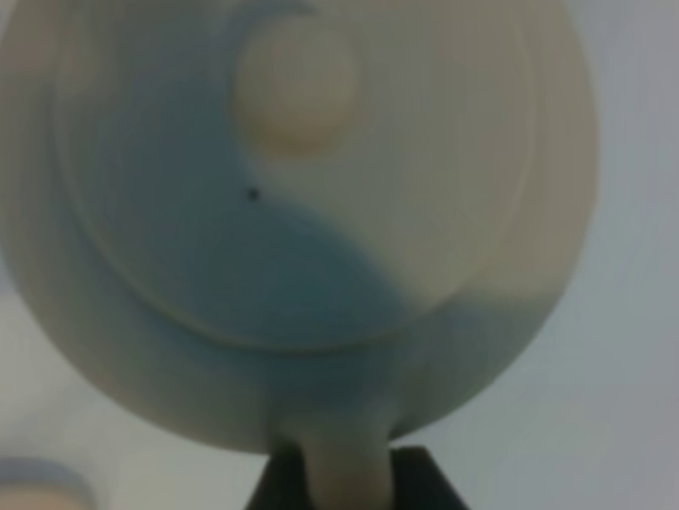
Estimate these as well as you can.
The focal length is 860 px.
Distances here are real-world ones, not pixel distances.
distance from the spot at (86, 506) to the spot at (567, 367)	7.9 in.
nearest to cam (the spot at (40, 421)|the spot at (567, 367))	The spot at (40, 421).
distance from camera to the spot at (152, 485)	12.2 in.
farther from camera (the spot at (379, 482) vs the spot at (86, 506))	The spot at (86, 506).
